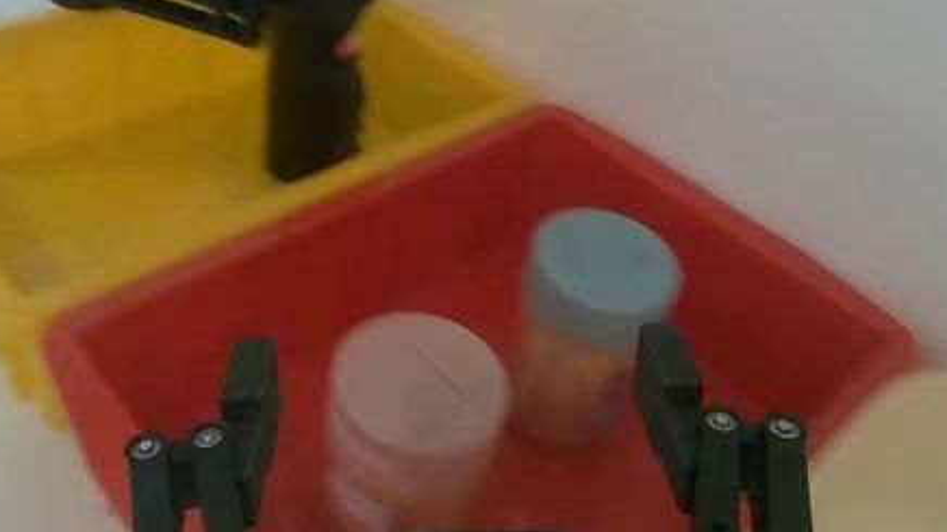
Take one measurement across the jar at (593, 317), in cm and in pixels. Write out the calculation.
Physical span ≈ 8.9 cm
Edge pixels: (564, 445), (617, 214)
Apparent span = √((617 − 564)² + (445 − 214)²) = 237 px
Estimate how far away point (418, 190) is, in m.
0.345
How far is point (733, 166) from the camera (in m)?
0.354
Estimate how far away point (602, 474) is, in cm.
32.0
